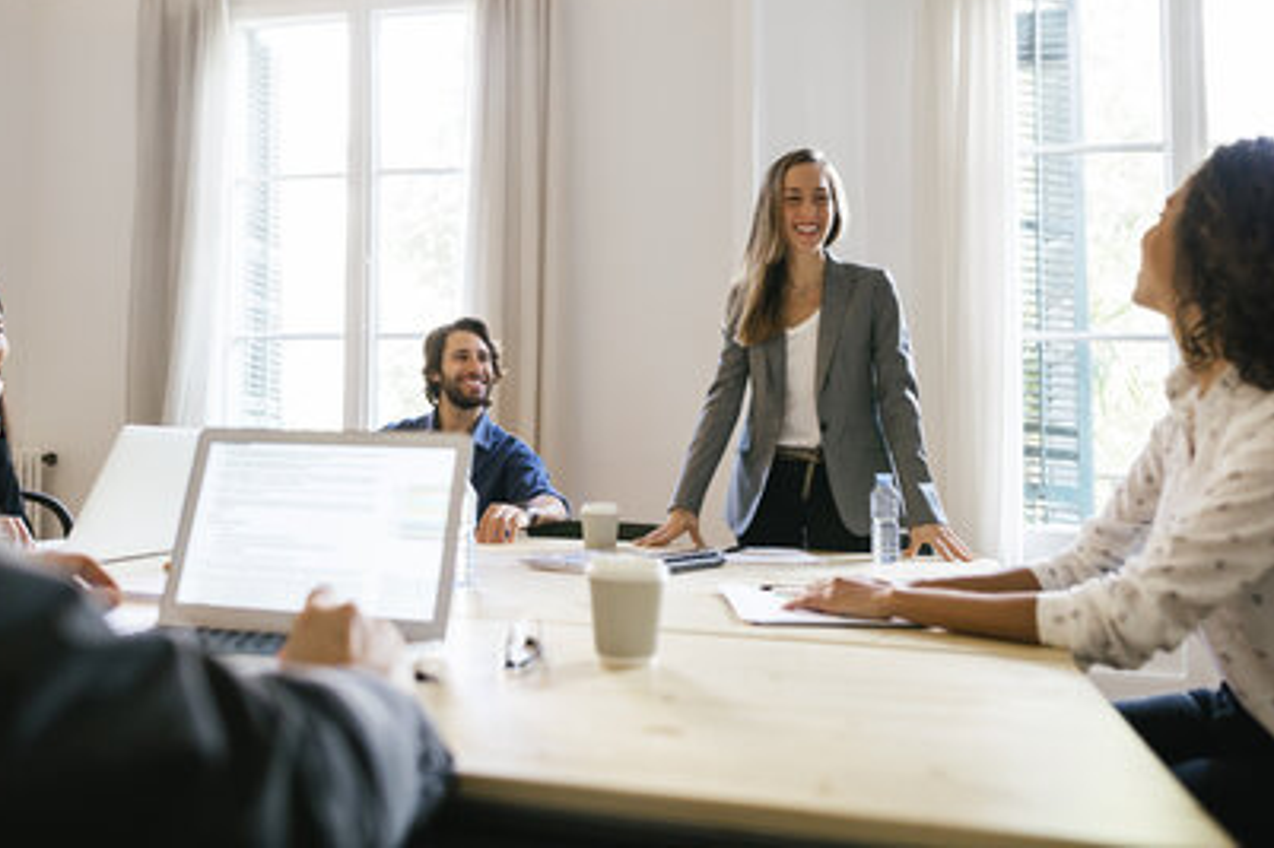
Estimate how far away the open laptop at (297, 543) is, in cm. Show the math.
Edges: (176, 535), (465, 535)
True span ≈ 34.6 cm
Apparent span = 465 − 176 = 289 px
Focal length ≈ 1060 px
Distance from the camera = focal length × true span ÷ apparent span = 1060 × 34.6 ÷ 289 = 126.9 cm
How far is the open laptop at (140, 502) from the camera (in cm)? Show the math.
Edges: (148, 425), (115, 562)
True span ≈ 26.9 cm
Apparent span = √((148 − 115)² + (562 − 425)²) = 141 px
Distance from the camera = focal length × true span ÷ apparent span = 1060 × 26.9 ÷ 141 = 202.2 cm
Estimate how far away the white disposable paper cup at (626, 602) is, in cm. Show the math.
Edges: (626, 553), (626, 665)
True span ≈ 11.9 cm
Apparent span = 665 − 553 = 112 px
Distance from the camera = focal length × true span ÷ apparent span = 1060 × 11.9 ÷ 112 = 112.6 cm
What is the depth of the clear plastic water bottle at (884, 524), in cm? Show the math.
Edges: (884, 472), (886, 565)
True span ≈ 16.4 cm
Apparent span = √((886 − 884)² + (565 − 472)²) = 93 px
Distance from the camera = focal length × true span ÷ apparent span = 1060 × 16.4 ÷ 93 = 186.9 cm
